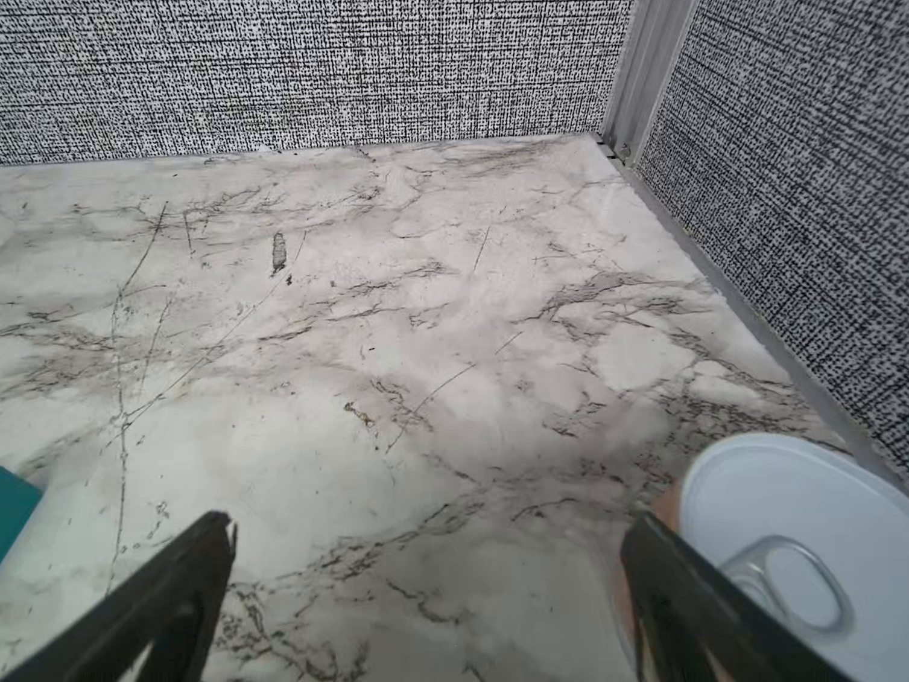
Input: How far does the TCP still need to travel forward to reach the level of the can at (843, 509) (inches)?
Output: 0.6
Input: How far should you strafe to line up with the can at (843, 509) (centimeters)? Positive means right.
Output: 11.2
